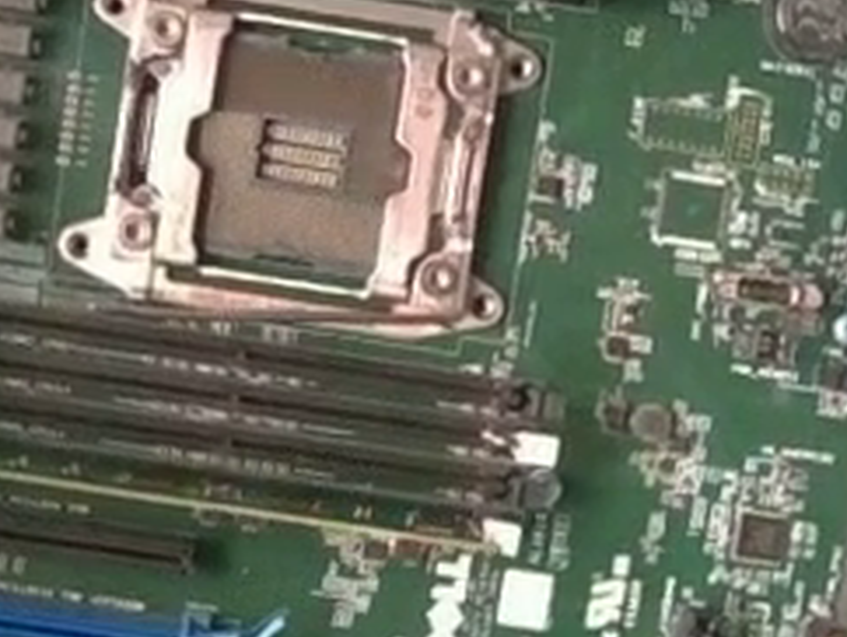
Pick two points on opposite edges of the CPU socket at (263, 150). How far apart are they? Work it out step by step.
True span ≈ 8.4 cm
Edges: (122, 130), (485, 184)
Span in pixels = √((485 − 122)² + (184 − 130)²) = 367 px
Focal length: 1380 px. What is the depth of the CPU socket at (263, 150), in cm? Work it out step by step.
Distance from the camera = focal length × true span / span in pixels = 1380 × 8.4 / 367 = 31.6 cm
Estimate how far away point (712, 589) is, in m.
0.328
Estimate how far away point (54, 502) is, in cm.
32.2
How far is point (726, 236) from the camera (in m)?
0.325
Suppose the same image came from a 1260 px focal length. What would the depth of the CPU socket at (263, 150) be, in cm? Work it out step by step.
Distance from the camera = focal length × true span / span in pixels = 1260 × 8.4 / 367 = 28.8 cm
